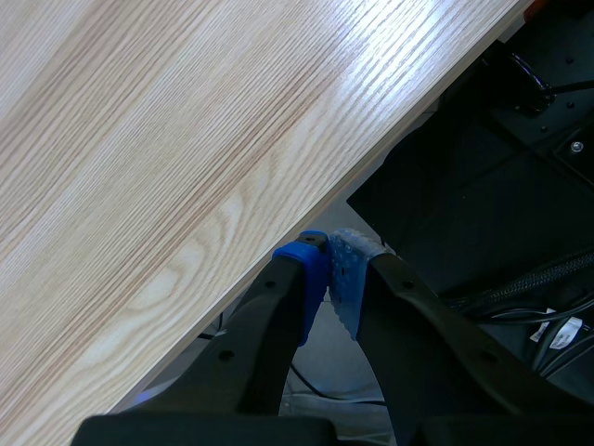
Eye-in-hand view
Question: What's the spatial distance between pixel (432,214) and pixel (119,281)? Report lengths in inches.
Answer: 11.3 inches.

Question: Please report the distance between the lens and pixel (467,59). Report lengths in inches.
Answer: 6.3 inches.

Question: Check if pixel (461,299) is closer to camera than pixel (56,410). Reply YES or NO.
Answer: NO.

